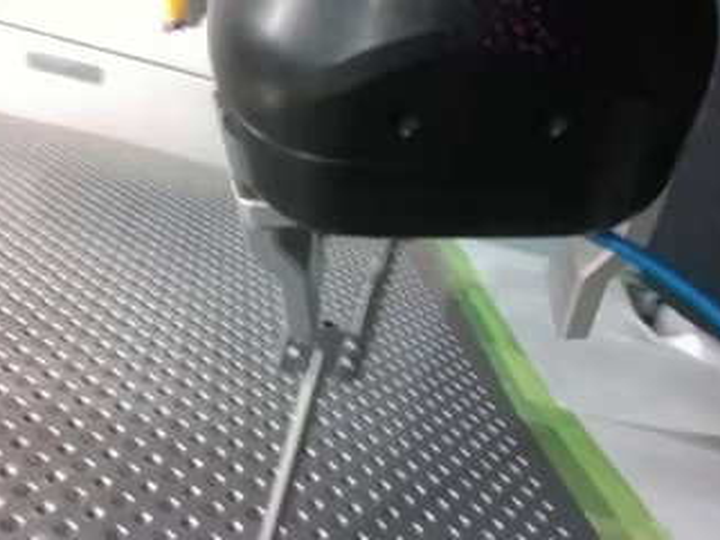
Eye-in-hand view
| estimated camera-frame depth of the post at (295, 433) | 0.258 m. |
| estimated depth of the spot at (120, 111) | 1.085 m. |
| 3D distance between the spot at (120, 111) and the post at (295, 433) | 0.948 m. |
